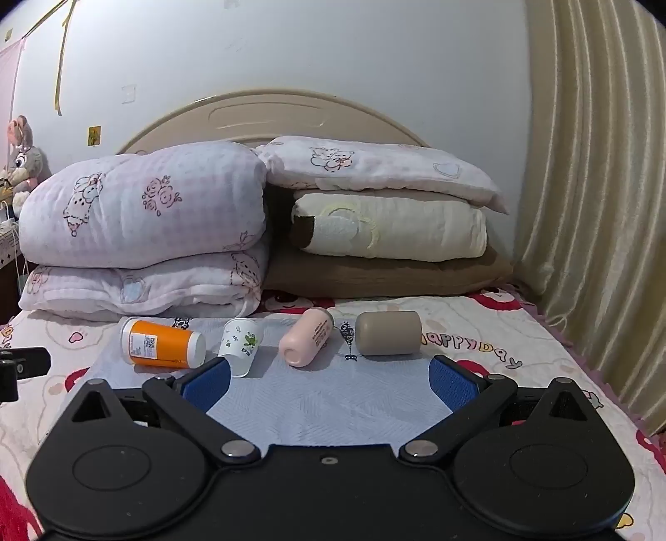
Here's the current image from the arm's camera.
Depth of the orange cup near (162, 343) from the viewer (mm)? The orange cup near (162, 343) has a depth from the camera of 423 mm.
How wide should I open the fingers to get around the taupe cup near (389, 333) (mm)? Side to side, the width of the taupe cup near (389, 333) is about 75 mm.
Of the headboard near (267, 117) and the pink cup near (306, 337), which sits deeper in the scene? Between the headboard near (267, 117) and the pink cup near (306, 337), the greater distance from the camera belongs to the headboard.
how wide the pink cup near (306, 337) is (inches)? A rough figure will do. From the image, the width of the pink cup near (306, 337) is estimated at 2 in.
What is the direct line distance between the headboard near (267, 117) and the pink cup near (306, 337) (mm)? A straight line from the headboard near (267, 117) to the pink cup near (306, 337) would be 806 mm long.
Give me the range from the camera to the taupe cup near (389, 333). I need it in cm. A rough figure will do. The taupe cup near (389, 333) lies at roughly 50 cm from the camera.
